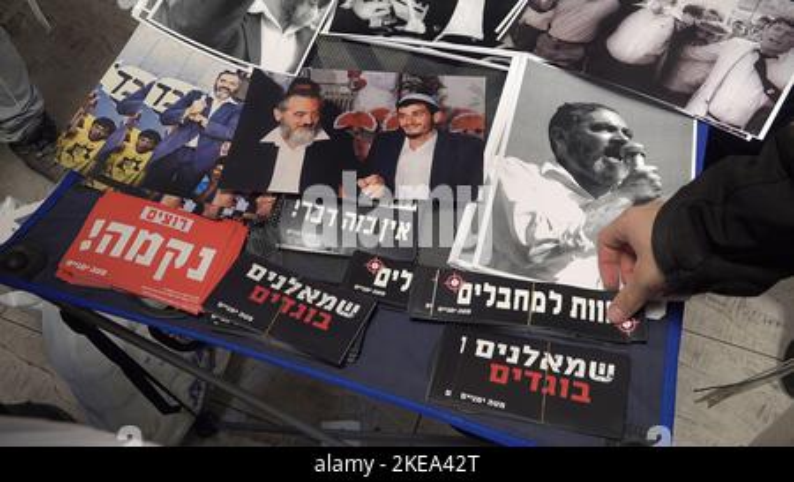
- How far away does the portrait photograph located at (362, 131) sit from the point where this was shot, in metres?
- I'd say 1.223 metres.
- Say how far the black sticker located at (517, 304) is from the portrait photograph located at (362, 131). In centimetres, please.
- Just about 27.2 centimetres.
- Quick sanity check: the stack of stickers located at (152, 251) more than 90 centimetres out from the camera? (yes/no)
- yes
